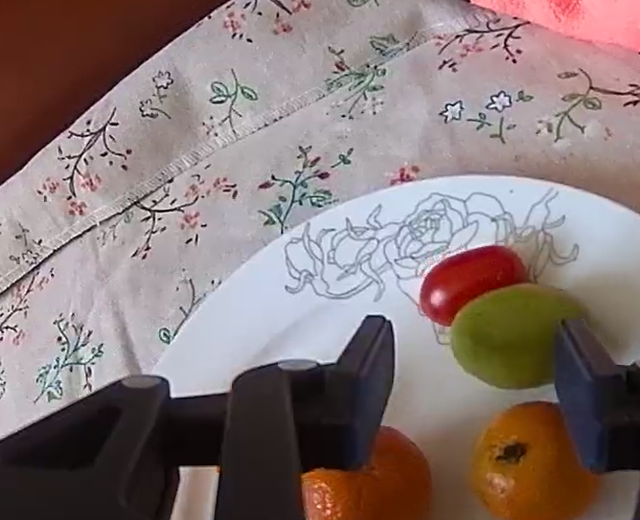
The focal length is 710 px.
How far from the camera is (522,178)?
0.712 ft

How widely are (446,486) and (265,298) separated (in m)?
0.096

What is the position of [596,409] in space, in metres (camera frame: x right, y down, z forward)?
(0.038, 0.022, 0.094)

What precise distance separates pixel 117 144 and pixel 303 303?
152 mm

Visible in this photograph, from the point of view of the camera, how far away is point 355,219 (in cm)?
24.7

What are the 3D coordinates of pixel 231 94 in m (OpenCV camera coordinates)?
(-0.043, -0.077, 0.330)

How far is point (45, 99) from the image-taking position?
14.23 inches

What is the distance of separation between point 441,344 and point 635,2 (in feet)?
0.460

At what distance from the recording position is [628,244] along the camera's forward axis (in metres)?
0.187

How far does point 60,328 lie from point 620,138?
0.266 m

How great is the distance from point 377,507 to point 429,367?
0.172ft

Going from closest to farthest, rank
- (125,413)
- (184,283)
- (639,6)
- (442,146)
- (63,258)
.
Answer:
(125,413), (639,6), (442,146), (184,283), (63,258)

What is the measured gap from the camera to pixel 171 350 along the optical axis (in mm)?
258

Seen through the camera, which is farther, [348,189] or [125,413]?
[348,189]

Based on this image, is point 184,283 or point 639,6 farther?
point 184,283

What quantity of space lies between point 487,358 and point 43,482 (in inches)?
5.23

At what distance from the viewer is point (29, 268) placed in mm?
378

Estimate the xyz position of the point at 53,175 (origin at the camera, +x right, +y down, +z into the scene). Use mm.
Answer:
(-140, -39, 352)

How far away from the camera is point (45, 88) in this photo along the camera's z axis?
0.356 m

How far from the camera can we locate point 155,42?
0.348 metres

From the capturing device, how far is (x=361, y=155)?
0.938 feet

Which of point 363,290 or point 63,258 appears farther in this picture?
point 63,258

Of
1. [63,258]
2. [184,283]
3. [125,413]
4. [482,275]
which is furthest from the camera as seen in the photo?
[63,258]
